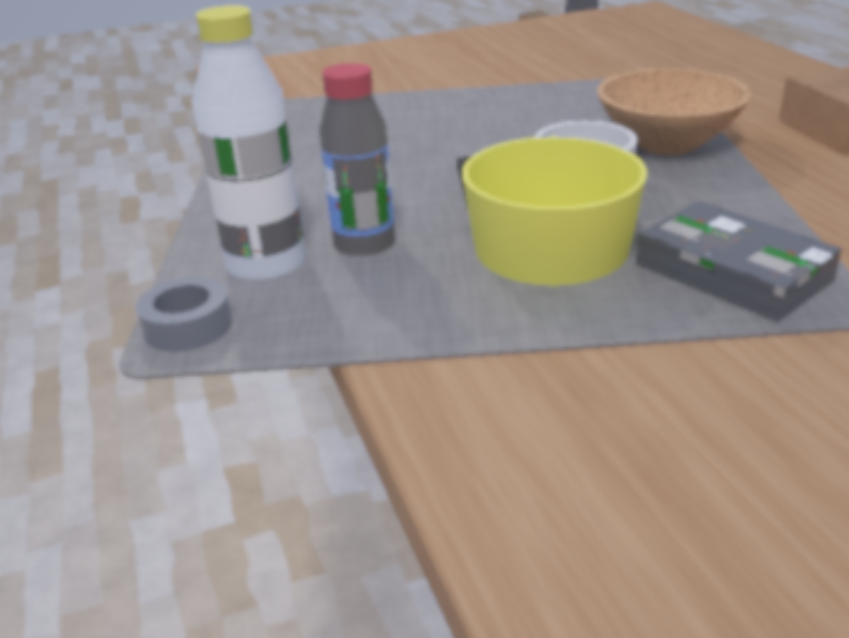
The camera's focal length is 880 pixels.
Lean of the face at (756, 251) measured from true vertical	90°
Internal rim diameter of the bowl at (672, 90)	107 millimeters
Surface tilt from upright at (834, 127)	0°
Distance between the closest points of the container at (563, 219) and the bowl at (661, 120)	86 millimeters
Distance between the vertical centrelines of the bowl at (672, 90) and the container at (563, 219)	200 millimeters
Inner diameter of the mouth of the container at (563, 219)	107 millimeters
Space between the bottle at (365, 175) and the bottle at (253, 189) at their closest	19 millimeters
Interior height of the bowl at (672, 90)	36 millimeters
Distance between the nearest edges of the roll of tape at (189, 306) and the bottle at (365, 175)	91 millimeters
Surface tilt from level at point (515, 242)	83°
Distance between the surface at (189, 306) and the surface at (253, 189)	79 millimeters
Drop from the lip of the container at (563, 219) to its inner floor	52 millimeters
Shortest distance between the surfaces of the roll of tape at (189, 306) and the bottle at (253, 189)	34 millimeters
